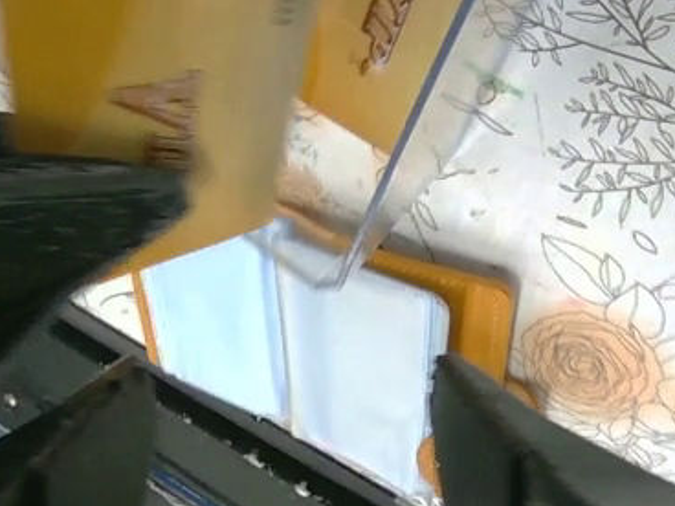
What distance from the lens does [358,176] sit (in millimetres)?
243

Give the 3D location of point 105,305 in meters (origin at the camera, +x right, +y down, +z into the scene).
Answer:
(-0.106, 0.024, 0.357)

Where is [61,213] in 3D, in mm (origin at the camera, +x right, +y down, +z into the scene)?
(-45, -6, 126)

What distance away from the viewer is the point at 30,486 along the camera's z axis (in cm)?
8.4

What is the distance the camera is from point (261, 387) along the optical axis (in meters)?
0.312

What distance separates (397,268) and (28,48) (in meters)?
0.146

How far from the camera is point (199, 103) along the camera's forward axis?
14.0 cm

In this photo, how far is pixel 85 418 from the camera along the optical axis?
0.106m

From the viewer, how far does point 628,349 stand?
22.6 cm

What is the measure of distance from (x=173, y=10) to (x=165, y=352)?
0.743 ft

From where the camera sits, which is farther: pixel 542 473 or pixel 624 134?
pixel 624 134

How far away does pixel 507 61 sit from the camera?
0.200m

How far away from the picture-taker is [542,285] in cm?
22.9

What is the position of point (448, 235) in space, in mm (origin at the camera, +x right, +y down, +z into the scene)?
(32, -5, 238)

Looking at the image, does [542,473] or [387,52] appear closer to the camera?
[542,473]

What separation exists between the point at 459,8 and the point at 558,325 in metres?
0.098

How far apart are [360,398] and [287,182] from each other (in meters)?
0.079

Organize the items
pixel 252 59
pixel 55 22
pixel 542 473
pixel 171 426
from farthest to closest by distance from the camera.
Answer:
pixel 171 426, pixel 252 59, pixel 55 22, pixel 542 473

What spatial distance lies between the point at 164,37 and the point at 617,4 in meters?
0.106

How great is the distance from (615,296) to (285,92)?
0.116 m

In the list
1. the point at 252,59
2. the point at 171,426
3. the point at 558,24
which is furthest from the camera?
the point at 171,426

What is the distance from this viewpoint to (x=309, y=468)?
35.1cm

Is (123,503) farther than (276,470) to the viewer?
No
